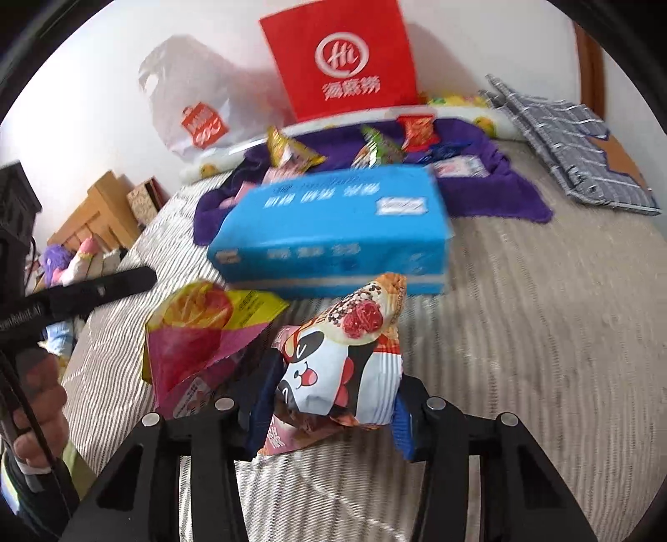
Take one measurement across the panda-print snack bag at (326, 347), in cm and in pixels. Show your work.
Actual span ≈ 4.6 cm
Edge pixels: (282, 346), (400, 351)
Span in pixels = √((400 - 282)² + (351 - 346)²) = 118 px
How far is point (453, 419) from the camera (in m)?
0.067
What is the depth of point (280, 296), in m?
0.186
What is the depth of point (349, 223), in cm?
13.8
